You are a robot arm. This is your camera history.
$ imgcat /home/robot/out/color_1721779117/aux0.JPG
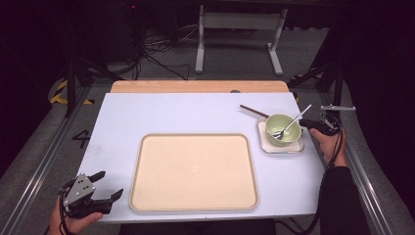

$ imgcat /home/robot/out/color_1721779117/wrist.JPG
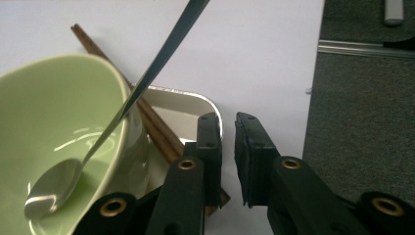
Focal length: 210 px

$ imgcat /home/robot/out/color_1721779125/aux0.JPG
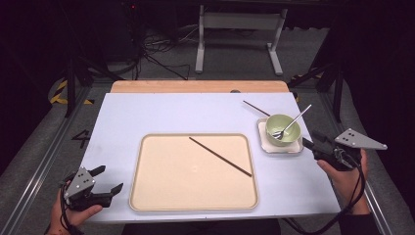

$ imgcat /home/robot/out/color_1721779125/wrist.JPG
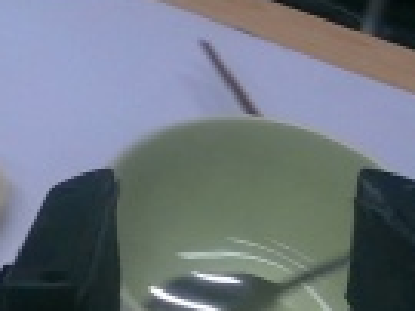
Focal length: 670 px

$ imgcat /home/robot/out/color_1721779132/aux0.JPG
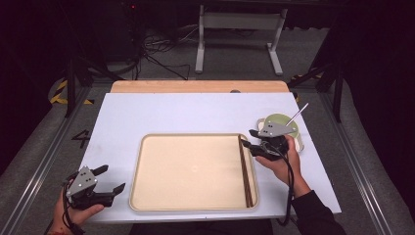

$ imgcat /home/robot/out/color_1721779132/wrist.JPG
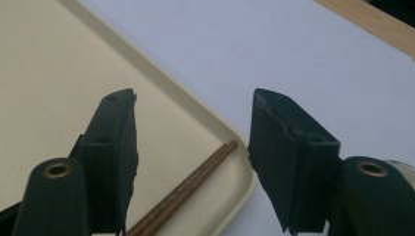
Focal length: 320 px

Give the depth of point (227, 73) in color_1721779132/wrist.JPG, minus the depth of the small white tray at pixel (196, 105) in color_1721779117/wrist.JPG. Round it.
11 centimetres.
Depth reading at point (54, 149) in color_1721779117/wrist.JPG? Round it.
Approx. 15 centimetres.
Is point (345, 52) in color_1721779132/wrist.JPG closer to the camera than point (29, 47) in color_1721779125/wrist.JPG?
Yes.
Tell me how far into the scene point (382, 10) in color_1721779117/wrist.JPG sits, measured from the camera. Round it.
Approx. 107 centimetres.
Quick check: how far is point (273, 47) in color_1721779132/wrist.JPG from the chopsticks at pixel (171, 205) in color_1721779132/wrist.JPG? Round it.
Approx. 18 centimetres.
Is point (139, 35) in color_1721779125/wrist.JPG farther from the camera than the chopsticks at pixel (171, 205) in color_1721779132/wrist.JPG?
Yes.
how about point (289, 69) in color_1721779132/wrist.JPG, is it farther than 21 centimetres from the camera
Yes.
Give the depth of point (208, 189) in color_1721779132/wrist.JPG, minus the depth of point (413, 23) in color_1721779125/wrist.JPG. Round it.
-173 centimetres.
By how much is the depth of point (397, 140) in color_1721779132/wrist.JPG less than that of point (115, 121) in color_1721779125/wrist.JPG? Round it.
11 centimetres.
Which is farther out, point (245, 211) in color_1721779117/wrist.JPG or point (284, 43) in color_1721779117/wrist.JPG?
Point (284, 43) in color_1721779117/wrist.JPG.
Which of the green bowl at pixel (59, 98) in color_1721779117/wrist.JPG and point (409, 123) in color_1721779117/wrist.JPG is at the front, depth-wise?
The green bowl at pixel (59, 98) in color_1721779117/wrist.JPG.
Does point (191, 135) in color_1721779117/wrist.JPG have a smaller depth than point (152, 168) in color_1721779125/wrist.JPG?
Yes.
